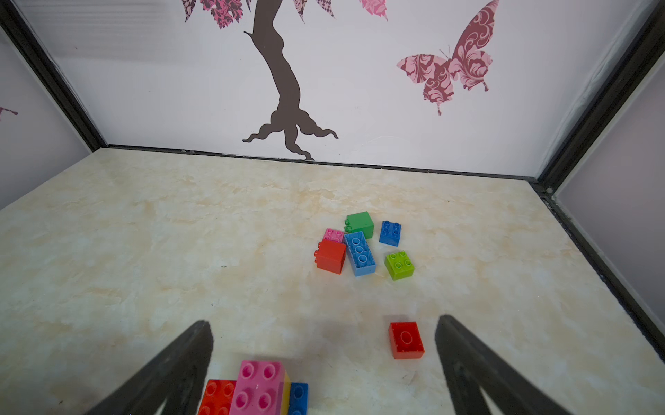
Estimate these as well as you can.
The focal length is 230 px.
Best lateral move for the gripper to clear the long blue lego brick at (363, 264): left.
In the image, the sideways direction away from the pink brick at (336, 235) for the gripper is left.
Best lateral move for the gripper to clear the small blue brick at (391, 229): left.
